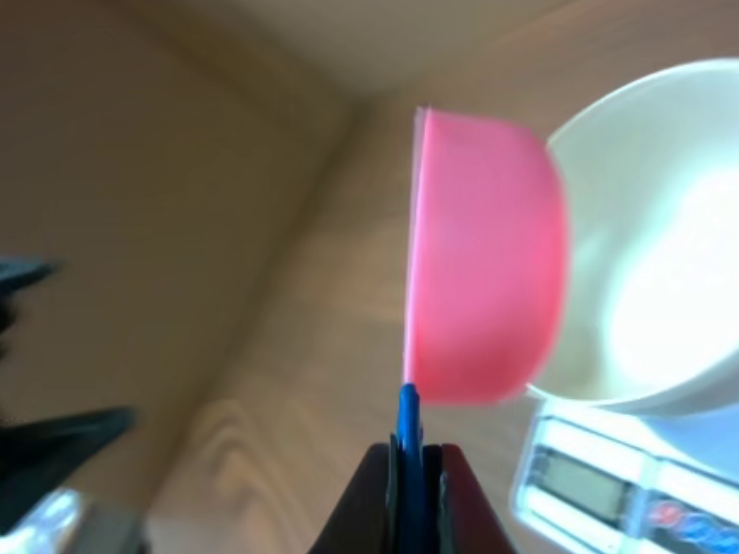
To drop the scale seen at [734, 490] out of the shot soonest, which way should the camera pan, right or left? Answer in JSON.
Answer:
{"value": "left"}
In a top-bottom mirrored copy of this photo, which side shows the white bowl seen at [712, 157], right or left? Answer in JSON.
Answer:
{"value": "right"}
